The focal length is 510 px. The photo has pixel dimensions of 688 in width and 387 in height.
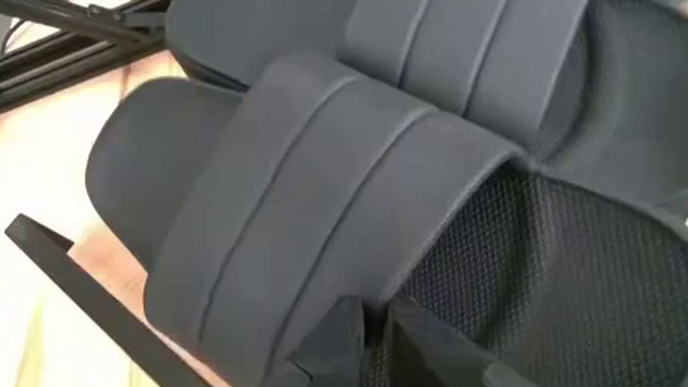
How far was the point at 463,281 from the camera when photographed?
0.14 m

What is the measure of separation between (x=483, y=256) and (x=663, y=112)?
0.08 metres

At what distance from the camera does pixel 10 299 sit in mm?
438

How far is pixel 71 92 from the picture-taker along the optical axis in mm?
556

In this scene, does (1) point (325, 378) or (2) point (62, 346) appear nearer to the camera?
(1) point (325, 378)

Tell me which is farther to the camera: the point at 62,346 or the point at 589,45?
the point at 62,346

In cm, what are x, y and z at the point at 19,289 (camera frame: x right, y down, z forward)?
(-28.9, 8.6, 44.0)

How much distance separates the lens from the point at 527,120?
153 millimetres

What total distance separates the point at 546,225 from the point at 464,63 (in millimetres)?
57

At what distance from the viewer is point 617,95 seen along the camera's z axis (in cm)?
17.2

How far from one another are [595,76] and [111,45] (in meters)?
0.51

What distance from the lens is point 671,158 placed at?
157 millimetres

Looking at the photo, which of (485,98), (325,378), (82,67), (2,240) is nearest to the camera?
(325,378)

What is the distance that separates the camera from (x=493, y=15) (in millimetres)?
164

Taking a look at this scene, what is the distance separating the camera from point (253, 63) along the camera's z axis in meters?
0.21

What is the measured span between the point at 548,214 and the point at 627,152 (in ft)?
0.15

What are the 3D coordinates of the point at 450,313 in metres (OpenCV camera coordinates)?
(0.028, 0.032, 0.133)

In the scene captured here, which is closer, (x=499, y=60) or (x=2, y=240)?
(x=499, y=60)

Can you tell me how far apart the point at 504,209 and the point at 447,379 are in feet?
0.26

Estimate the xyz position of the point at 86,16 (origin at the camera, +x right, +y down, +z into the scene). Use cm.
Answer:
(-25.2, -17.2, 50.2)

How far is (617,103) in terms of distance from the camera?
0.17 meters

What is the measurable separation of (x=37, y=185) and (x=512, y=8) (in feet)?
1.62

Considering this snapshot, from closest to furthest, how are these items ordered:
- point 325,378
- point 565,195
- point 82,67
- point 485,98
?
point 325,378
point 565,195
point 485,98
point 82,67
